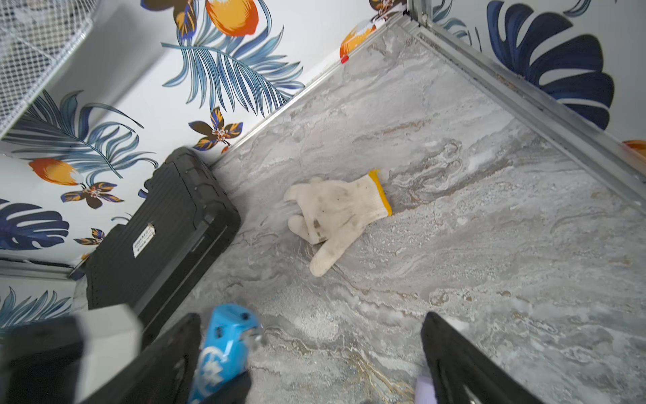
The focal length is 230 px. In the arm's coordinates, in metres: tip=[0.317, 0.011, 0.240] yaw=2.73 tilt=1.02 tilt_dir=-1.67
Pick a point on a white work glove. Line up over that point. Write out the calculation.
White work glove: pixel (335, 213)
Where the gripper would land: (399, 326)
Error right in the image ~ -0.069 m
Error up in the image ~ 0.145 m
Image right, in the arm's axes = (cos(yaw), sin(yaw)) = (cos(2.73), sin(2.73)) = (-0.916, 0.400)
Image up, in the arm's axes = (-sin(yaw), cos(yaw)) = (-0.400, -0.916)
Move = error right * image right + error up * image up = -0.069 * (-0.916, 0.400) + 0.145 * (-0.400, -0.916) = (0.005, -0.160) m
Target = tip + move = (0.317, 0.011) + (0.005, -0.160) = (0.322, -0.149) m
Length of the move = sqrt(0.005**2 + (-0.160)**2) = 0.160 m
Lined up before the move (within 0.02 m)? 0.160 >= 0.02, so no
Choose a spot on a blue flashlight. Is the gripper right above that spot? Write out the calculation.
Blue flashlight: pixel (223, 346)
Where the gripper would land: (399, 326)
Error right in the image ~ -0.115 m
Error up in the image ~ -0.015 m
Image right, in the arm's axes = (cos(yaw), sin(yaw)) = (cos(2.73), sin(2.73)) = (-0.916, 0.400)
Image up, in the arm's axes = (-sin(yaw), cos(yaw)) = (-0.400, -0.916)
Move = error right * image right + error up * image up = -0.115 * (-0.916, 0.400) + (-0.015) * (-0.400, -0.916) = (0.111, -0.032) m
Target = tip + move = (0.317, 0.011) + (0.111, -0.032) = (0.428, -0.021) m
Length of the move = sqrt(0.111**2 + (-0.032)**2) = 0.116 m
Lined up (within 0.02 m)? 0.116 >= 0.02, so no
